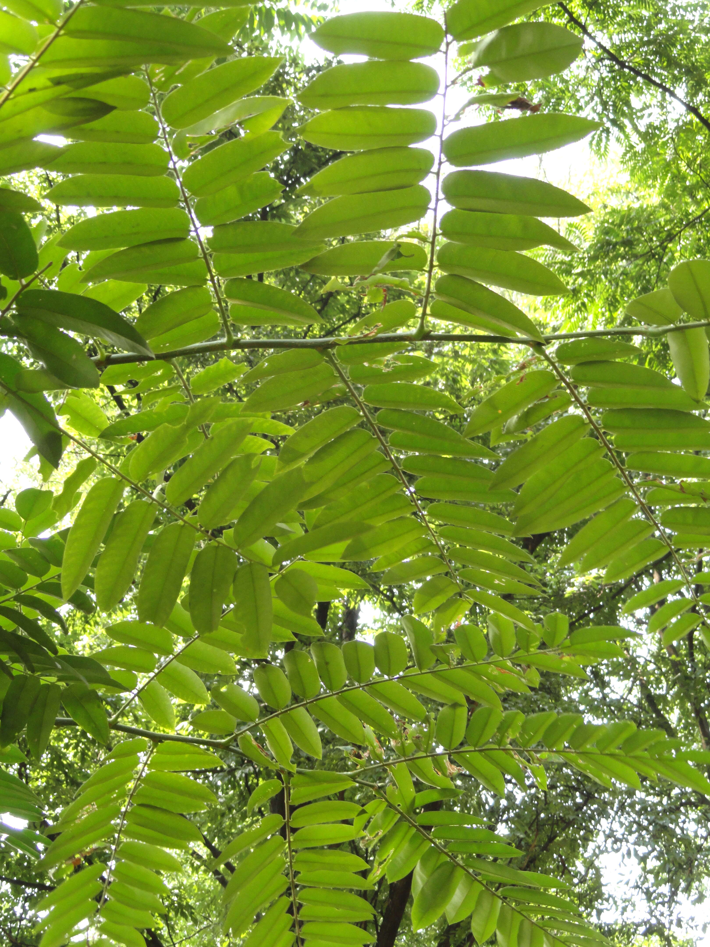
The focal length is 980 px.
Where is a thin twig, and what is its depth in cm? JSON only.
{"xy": [435, 214], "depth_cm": 46.3}
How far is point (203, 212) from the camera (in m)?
0.474
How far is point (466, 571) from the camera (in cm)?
59.4
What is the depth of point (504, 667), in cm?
64.7
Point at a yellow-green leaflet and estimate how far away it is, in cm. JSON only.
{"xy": [89, 531], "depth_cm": 51.3}
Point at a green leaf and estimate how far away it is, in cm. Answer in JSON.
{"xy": [146, 31], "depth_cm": 35.5}
